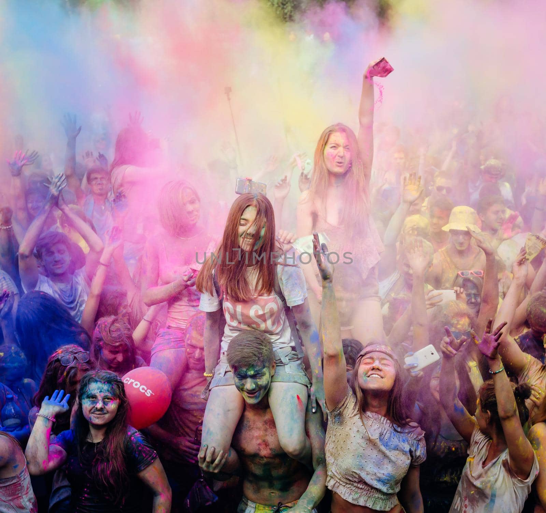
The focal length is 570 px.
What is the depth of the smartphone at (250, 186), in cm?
454.7
